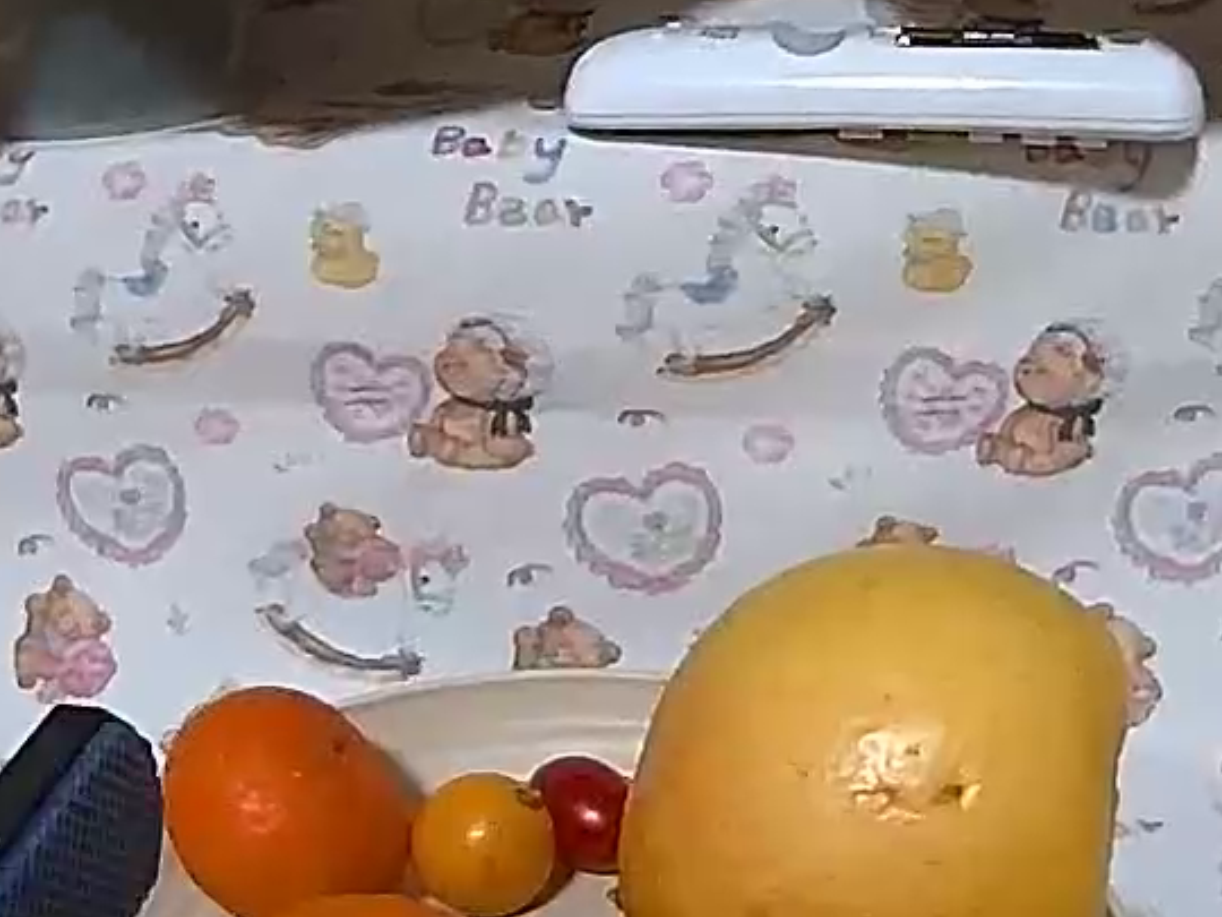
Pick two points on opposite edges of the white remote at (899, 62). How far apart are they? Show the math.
Actual span ≈ 13.5 cm
Edges: (578, 57), (1192, 68)
Apparent span = √((1192 - 578)² + (68 - 57)²) = 614 px
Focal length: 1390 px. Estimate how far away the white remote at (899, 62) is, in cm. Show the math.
Distance from the camera = focal length · actual span / apparent span = 1390 · 13.5 / 614 = 30.6 cm
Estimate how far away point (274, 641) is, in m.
0.33
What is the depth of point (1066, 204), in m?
0.31
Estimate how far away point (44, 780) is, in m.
0.09
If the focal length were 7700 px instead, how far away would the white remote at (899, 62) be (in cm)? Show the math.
Distance from the camera = focal length · actual span / apparent span = 7700 · 13.5 / 614 = 169.3 cm
